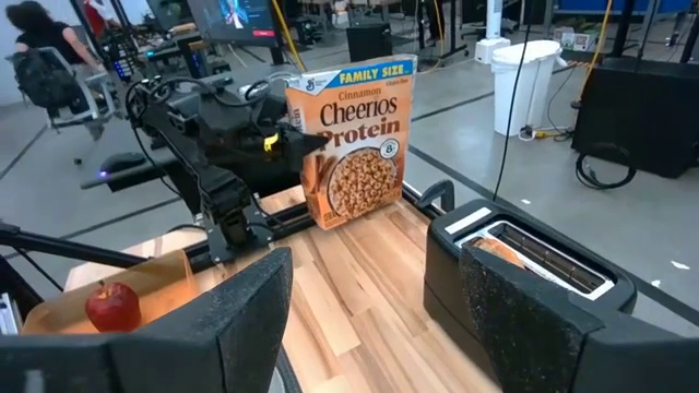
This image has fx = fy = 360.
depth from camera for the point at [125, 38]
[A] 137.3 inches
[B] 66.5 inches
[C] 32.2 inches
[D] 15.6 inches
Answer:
A
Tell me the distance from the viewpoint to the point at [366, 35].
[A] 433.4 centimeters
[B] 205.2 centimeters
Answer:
A
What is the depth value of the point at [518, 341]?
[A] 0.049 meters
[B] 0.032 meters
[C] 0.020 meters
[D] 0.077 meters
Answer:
D
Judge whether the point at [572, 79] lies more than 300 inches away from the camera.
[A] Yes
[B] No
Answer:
B
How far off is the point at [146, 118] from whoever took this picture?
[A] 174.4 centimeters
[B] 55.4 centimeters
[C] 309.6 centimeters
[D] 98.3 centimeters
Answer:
B
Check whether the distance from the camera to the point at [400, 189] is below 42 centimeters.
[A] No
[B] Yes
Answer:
A
